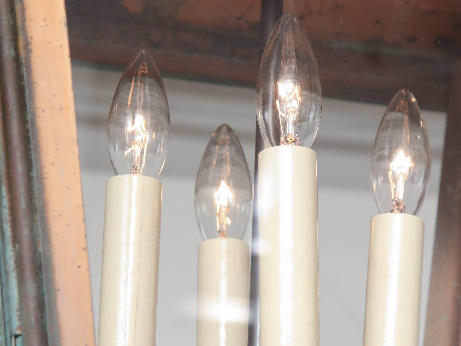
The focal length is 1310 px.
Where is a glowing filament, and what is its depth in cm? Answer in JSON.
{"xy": [288, 111], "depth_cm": 60.2}
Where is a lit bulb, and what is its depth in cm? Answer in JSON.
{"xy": [289, 87], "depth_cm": 61.1}
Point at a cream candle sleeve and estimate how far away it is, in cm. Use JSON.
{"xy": [129, 287], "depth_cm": 60.4}
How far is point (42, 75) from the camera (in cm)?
50.1
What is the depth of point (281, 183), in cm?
55.1
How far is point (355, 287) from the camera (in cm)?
73.6
